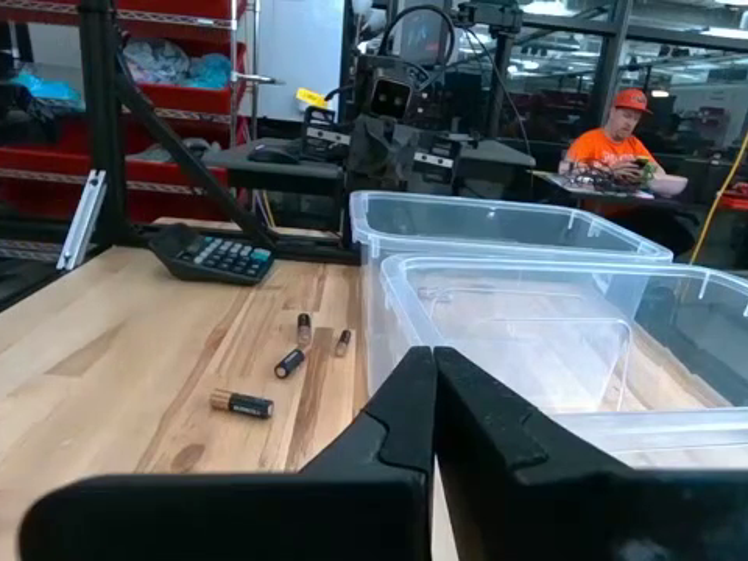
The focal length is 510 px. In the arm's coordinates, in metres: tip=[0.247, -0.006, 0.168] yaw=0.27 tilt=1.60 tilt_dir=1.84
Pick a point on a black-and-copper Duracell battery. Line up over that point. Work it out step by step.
Black-and-copper Duracell battery: at (243, 404)
Going straight down, the gripper lands: below the picture
Offset right in the picture ~ -0.105 m
Offset up in the picture ~ 0.250 m
Picture right, in the arm's axes = (cos(yaw), sin(yaw)) = (cos(0.27), sin(0.27)) = (0.964, 0.267)
Picture up, in the arm's axes = (-sin(yaw), cos(yaw)) = (-0.267, 0.964)
Move = offset right * picture right + offset up * picture up = -0.105 * (0.964, 0.267) + 0.250 * (-0.267, 0.964) = (-0.168, 0.213) m
New position = tip + move = (0.247, -0.006) + (-0.168, 0.213) = (0.079, 0.207) m
Length of the move = sqrt((-0.168)**2 + 0.213**2) = 0.271 m
Lined up to begin with (within 0.02 m)? 0.271 >= 0.02, so no
